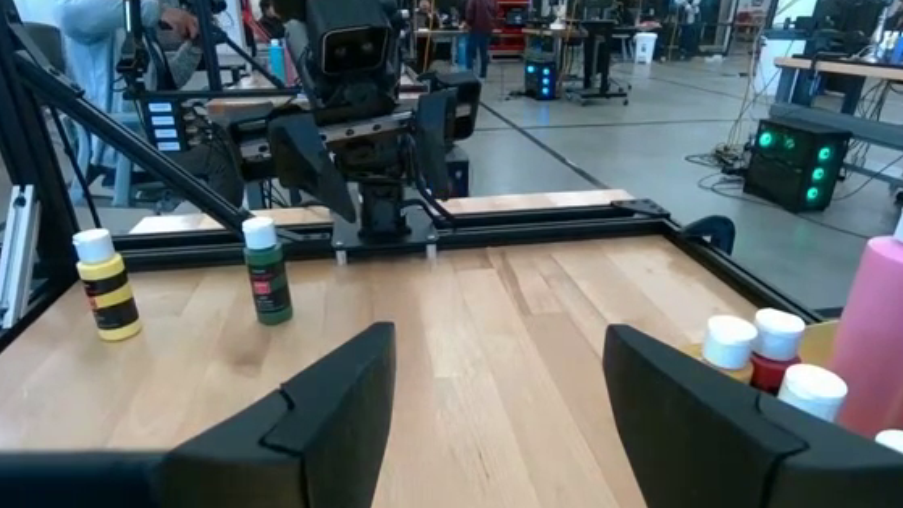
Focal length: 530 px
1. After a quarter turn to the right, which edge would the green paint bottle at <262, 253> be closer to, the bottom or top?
top
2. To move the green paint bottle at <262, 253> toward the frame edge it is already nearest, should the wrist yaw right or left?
right
